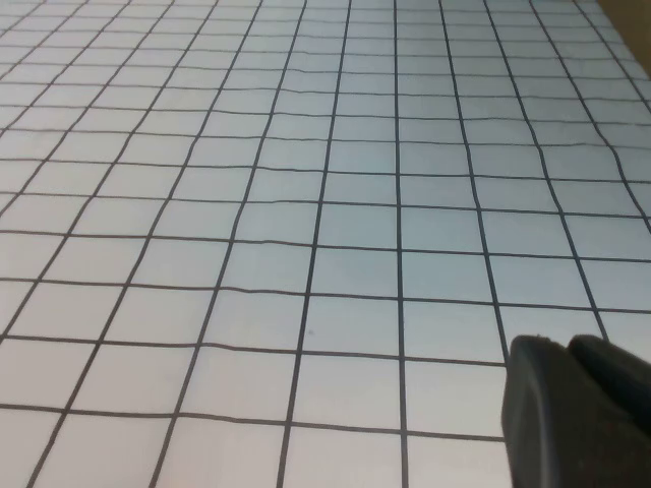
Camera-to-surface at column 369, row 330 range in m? 0.299 meters.
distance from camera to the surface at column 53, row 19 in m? 0.671 meters.
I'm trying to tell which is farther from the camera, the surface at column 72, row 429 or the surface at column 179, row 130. The surface at column 179, row 130.
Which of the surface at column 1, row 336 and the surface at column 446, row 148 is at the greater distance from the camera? The surface at column 446, row 148.
